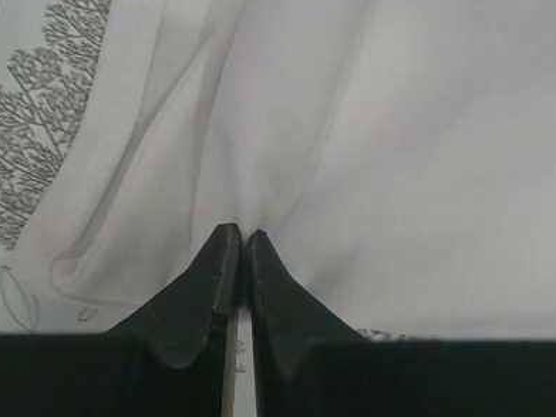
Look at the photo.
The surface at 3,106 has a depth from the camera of 14.7 centimeters.
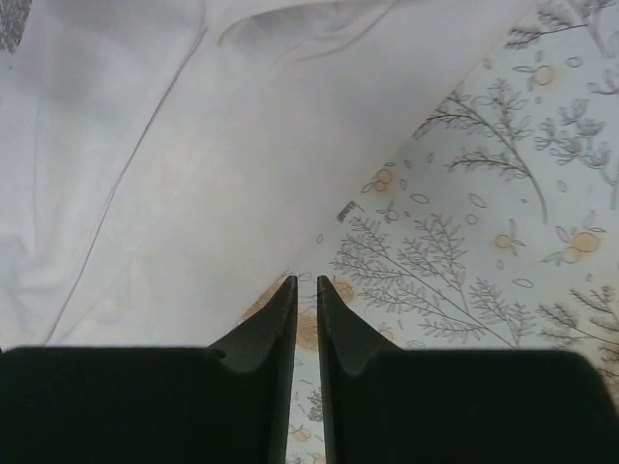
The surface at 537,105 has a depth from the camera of 19.4 centimeters.
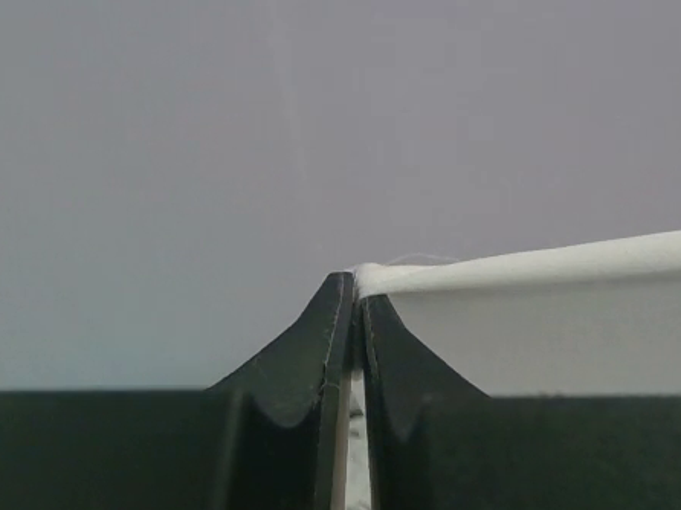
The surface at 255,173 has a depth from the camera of 33.7 centimeters.
